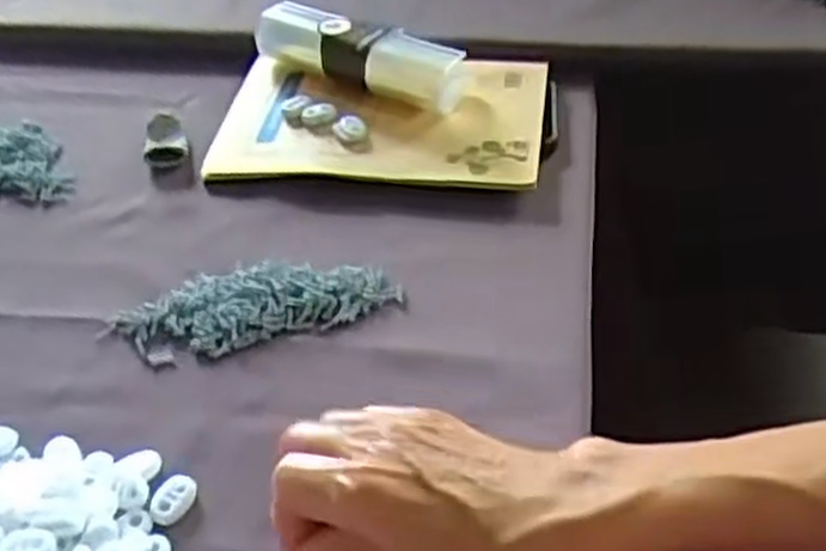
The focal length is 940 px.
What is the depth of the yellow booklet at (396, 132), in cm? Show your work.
Endpoints: (224, 117), (543, 125)
True span ≈ 20.7 cm
Span in pixels = √((543 − 224)² + (125 − 117)²) = 319 px
Depth = focal length × true span ÷ span in pixels = 940 × 20.7 ÷ 319 = 61.0 cm
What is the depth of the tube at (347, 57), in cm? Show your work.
Endpoints: (258, 21), (465, 85)
True span ≈ 14.6 cm
Span in pixels = √((465 − 258)² + (85 − 21)²) = 217 px
Depth = focal length × true span ÷ span in pixels = 940 × 14.6 ÷ 217 = 63.2 cm
